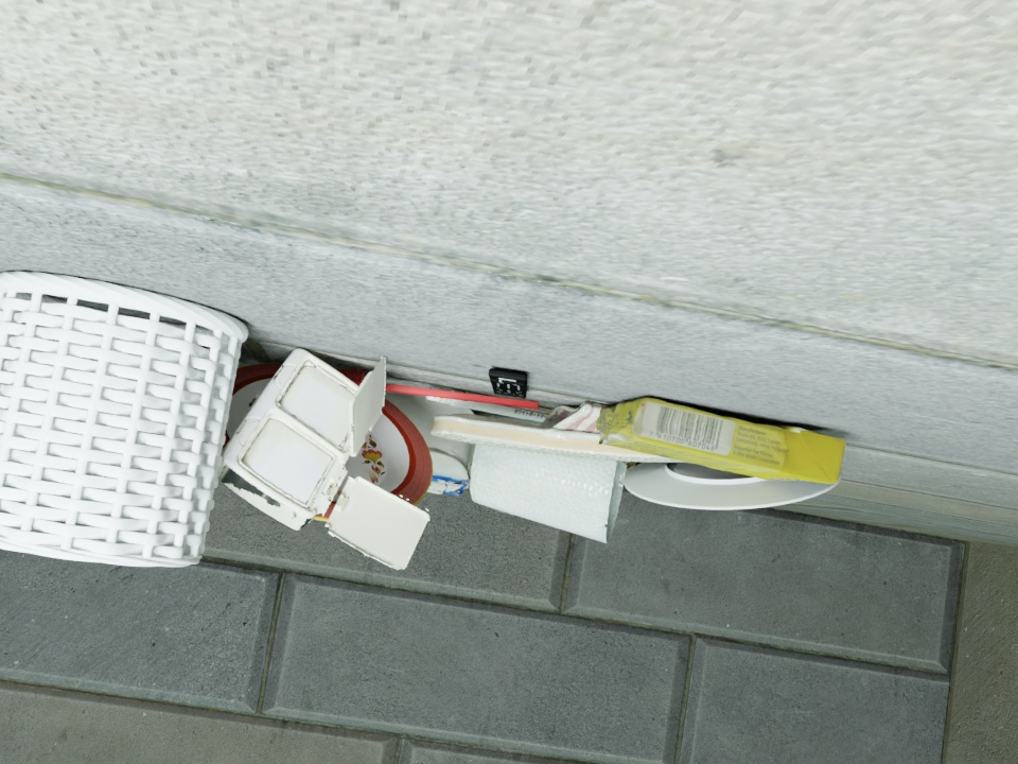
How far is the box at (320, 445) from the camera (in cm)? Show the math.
Edge pixels: (383, 358), (384, 565)
Actual size across the view ≈ 17.4 cm
Apparent size = √((384 - 383)² + (565 - 358)²) = 207 px
Focal length ≈ 970 px
Depth = focal length · actual size / apparent size = 970 · 17.4 / 207 = 81.5 cm
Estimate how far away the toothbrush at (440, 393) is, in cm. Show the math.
Edge pixels: (342, 372), (538, 407)
Actual size across the view ≈ 19.9 cm
Apparent size = √((538 - 342)² + (407 - 372)²) = 199 px
Depth = focal length · actual size / apparent size = 970 · 19.9 / 199 = 97.0 cm
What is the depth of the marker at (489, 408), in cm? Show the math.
Edge pixels: (429, 401), (551, 410)
Actual size across the view ≈ 12.8 cm
Apparent size = √((551 - 429)² + (410 - 401)²) = 122 px
Depth = focal length · actual size / apparent size = 970 · 12.8 / 122 = 101.8 cm
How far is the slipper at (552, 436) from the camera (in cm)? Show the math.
Edge pixels: (431, 429), (668, 458)
Actual size across the view ≈ 23.1 cm
Apparent size = √((668 - 431)² + (458 - 429)²) = 239 px
Depth = focal length · actual size / apparent size = 970 · 23.1 / 239 = 93.8 cm
